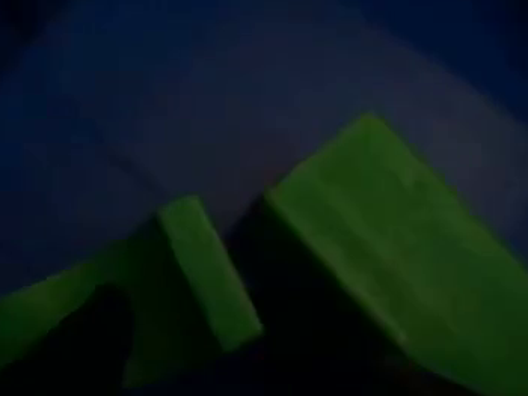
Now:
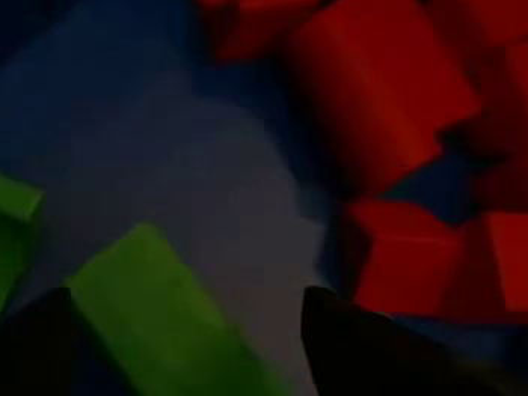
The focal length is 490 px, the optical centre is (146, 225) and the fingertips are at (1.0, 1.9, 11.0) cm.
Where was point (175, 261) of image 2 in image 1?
[412, 159]
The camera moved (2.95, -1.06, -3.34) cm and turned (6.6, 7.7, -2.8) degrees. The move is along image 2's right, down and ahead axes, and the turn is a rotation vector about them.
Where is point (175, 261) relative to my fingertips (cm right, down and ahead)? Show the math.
In image 1: (412, 159)
Lens distortion: small
Without the rotation = (412, 159) rotated by (-6.6, -7.7, 2.8) degrees = (332, 229)
Disparity in x = 332 - 175 = 157 px
Pixels from centre = 332 - 146 = 186 px
Depth = (focal length × move right - pixels from centre × move ahead) / disparity = (490 × 2.95 - 186 × (-3.34)) / 157 = (1445.5 - (-621.24)) / 157 = 2066.74 / 157 = 13.2 cm
Right of the camera = (x - centre x) × depth / focal length = (175 - 146) × 13.2 / 490 = 0.8 cm
Down from the camera = (y - centre y) × depth / focal length = (261 - 225) × 13.2 / 490 = 1.0 cm
From the fingertips = (right, down, depth) - fingertips = (0.8, 1.0, 13.2) - (1.0, 1.9, 11.0) = (-0.2, -0.9, 2.2) cm
Between the fingers? no
